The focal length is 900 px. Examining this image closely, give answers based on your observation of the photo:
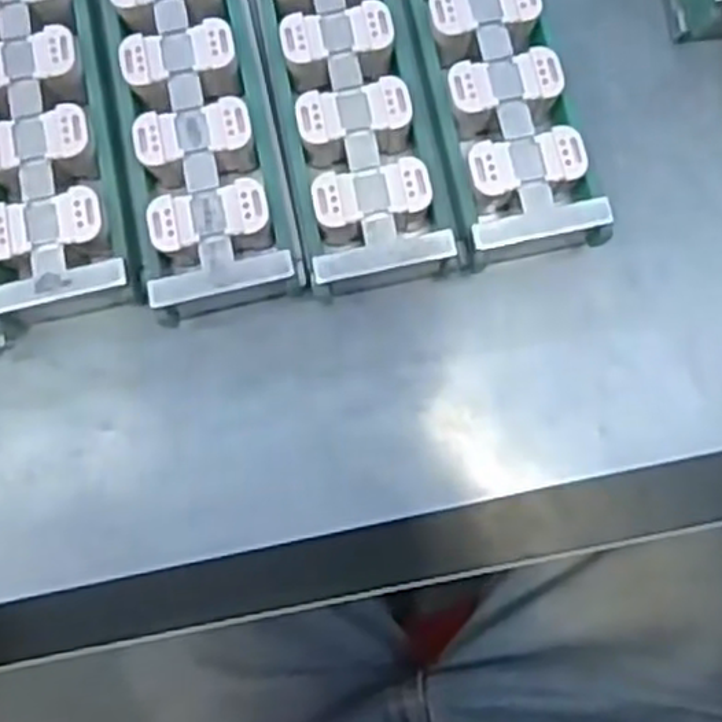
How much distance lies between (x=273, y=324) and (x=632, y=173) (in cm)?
16.4

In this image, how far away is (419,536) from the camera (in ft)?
1.331

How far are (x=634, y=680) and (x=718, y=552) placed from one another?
84mm

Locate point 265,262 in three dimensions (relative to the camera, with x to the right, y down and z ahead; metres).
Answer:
(-0.035, -0.037, 0.329)

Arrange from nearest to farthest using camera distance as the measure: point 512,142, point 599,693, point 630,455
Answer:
point 512,142 < point 630,455 < point 599,693

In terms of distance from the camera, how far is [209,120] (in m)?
0.329

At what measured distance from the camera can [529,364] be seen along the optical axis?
1.212ft

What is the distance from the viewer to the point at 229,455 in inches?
14.61

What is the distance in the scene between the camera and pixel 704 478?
1.290ft

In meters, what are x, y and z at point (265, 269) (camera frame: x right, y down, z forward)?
(-0.035, -0.034, 0.329)

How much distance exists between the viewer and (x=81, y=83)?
0.339 metres

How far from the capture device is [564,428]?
36.8 cm

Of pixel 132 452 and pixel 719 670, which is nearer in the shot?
pixel 132 452

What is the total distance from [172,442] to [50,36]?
16.6 cm

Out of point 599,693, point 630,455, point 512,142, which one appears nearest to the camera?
point 512,142

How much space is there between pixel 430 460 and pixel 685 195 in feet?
0.505

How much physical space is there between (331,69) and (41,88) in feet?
0.367

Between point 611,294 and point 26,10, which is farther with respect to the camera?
point 611,294

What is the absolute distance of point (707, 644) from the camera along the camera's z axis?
54.0 cm

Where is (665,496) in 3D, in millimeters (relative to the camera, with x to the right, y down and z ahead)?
(127, 53, 396)

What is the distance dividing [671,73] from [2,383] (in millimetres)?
309

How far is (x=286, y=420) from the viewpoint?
0.372 meters
